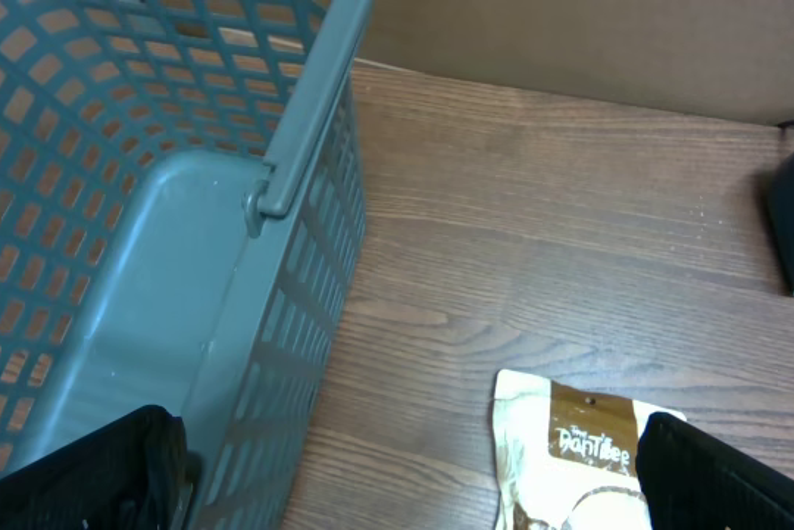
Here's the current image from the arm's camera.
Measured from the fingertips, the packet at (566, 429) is 31 centimetres away.
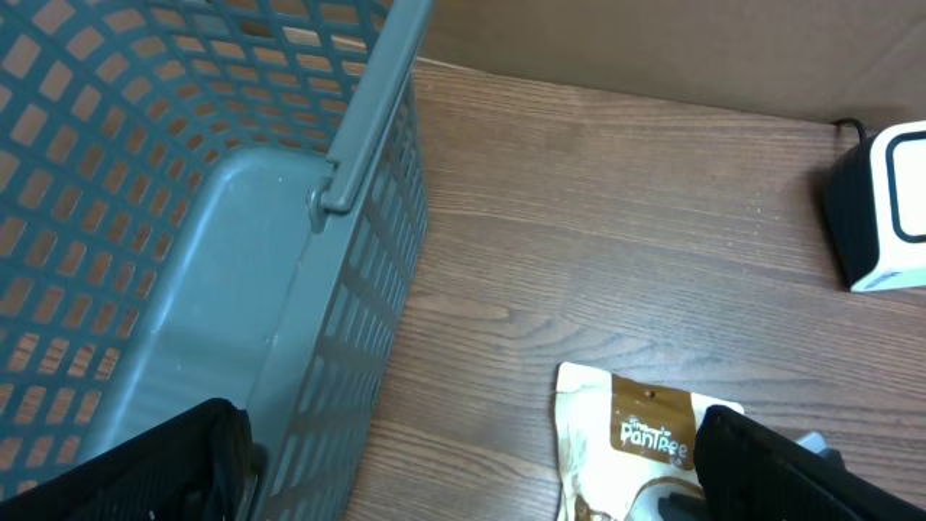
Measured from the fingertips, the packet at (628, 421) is 32 centimetres away.
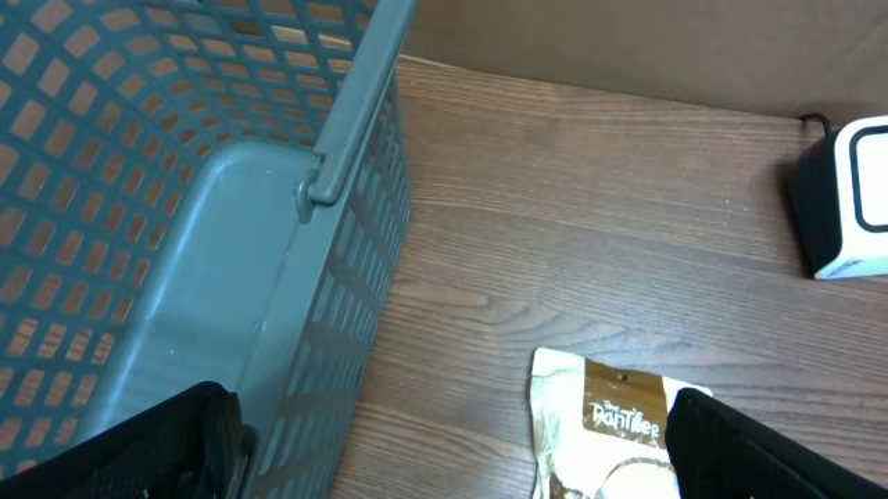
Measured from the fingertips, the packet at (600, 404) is 31 centimetres away.
